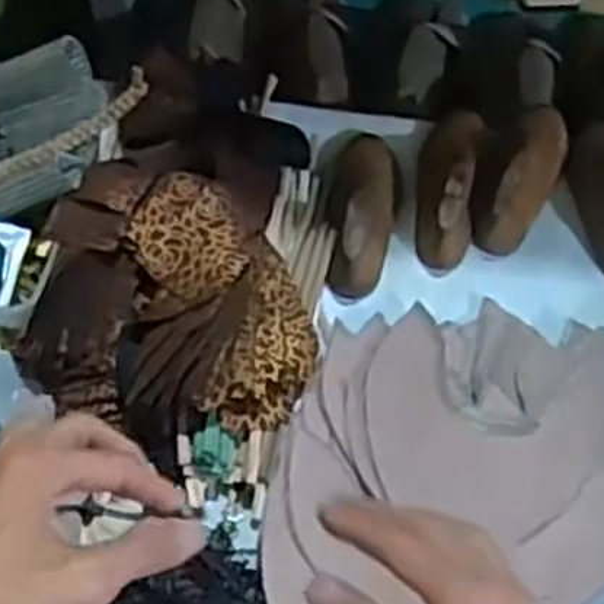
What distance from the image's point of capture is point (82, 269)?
713 millimetres

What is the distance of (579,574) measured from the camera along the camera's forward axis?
2.203 ft

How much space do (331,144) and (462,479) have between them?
285 mm

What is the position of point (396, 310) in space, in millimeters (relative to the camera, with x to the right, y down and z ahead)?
(68, 6, 776)

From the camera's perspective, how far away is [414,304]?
77.3cm

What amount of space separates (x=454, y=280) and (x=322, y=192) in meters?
0.118

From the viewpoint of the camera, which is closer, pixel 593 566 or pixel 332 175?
pixel 593 566

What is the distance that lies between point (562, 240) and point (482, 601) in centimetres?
42.4

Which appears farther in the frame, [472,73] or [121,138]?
[472,73]

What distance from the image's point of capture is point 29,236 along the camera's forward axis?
0.770 meters

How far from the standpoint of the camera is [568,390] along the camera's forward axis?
718mm

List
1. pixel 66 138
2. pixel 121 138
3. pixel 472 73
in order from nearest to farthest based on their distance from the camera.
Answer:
pixel 66 138 < pixel 121 138 < pixel 472 73

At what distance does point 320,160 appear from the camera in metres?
0.820

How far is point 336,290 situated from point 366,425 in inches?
4.67

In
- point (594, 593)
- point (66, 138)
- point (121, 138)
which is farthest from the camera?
point (121, 138)

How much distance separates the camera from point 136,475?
0.469 metres

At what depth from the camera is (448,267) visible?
802 mm

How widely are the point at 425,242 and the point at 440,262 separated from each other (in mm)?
19

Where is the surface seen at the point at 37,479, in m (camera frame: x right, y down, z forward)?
(-0.105, 0.070, 0.435)

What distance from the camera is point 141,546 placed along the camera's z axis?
1.470ft

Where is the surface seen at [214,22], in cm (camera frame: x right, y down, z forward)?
(-7.7, -24.7, 94.8)

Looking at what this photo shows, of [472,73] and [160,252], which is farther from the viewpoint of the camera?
[472,73]

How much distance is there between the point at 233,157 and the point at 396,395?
0.698 ft
